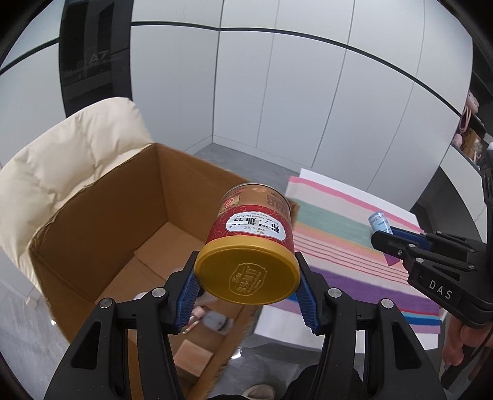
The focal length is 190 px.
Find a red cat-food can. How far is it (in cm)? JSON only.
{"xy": [253, 243], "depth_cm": 8.2}
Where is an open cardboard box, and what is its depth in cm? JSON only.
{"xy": [102, 222], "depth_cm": 25.3}
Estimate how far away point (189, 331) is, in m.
0.282
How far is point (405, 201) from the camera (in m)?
1.072
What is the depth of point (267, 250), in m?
0.082
